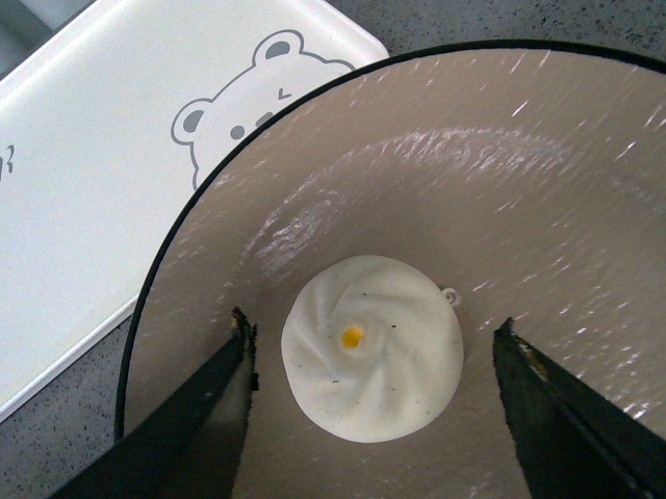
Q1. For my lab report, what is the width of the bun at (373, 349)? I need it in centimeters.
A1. 5.4

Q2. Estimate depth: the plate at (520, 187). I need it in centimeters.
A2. 14.6

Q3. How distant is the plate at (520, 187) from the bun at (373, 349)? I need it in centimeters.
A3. 8.0

